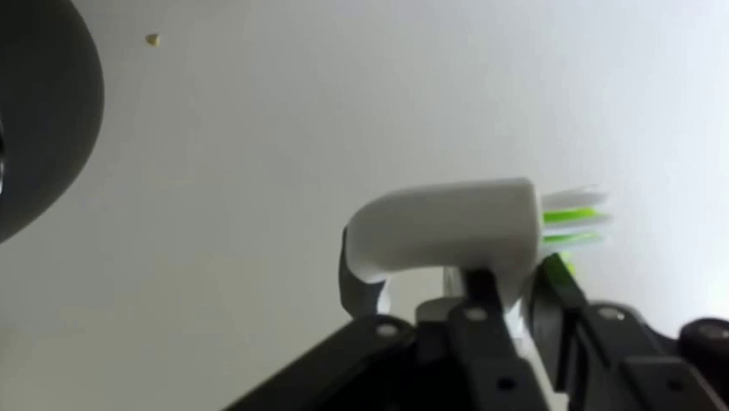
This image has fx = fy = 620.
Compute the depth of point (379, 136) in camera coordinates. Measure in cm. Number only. 29
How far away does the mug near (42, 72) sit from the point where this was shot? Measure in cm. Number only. 17
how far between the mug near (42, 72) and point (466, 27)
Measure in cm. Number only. 17
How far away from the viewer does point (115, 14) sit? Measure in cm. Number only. 25
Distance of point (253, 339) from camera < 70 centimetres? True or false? True.
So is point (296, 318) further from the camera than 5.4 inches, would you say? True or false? True.
